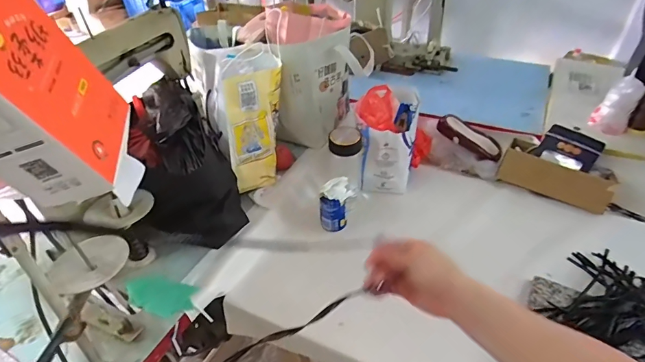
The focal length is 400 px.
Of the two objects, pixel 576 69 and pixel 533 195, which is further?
pixel 576 69

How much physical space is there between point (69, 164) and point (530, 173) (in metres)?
1.041

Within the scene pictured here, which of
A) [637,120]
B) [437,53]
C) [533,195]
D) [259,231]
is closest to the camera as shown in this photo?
[259,231]

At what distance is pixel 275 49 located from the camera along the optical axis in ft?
3.085

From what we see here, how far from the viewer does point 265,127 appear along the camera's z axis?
0.928 m

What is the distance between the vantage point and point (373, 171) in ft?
3.354

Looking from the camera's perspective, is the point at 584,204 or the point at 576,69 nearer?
the point at 584,204

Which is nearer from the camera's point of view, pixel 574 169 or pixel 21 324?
pixel 21 324

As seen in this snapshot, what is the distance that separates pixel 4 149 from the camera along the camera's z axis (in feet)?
1.248

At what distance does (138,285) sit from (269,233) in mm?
299

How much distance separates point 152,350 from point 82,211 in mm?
297

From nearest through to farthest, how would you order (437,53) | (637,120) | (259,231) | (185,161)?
(185,161) → (259,231) → (637,120) → (437,53)

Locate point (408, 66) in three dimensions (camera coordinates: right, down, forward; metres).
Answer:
(0.320, -0.427, 1.477)

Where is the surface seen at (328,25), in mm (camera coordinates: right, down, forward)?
(14, -380, 973)

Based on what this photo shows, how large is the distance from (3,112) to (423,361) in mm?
722

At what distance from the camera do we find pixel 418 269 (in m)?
0.447

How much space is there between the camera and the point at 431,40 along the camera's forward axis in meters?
1.475

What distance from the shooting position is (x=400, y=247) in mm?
447

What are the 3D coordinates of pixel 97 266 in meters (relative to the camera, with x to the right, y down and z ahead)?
(-0.375, 0.142, 0.661)

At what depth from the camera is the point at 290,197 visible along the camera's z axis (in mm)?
999

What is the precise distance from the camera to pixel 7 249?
485 mm

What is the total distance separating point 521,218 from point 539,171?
154 millimetres

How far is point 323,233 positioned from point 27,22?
28.71 inches
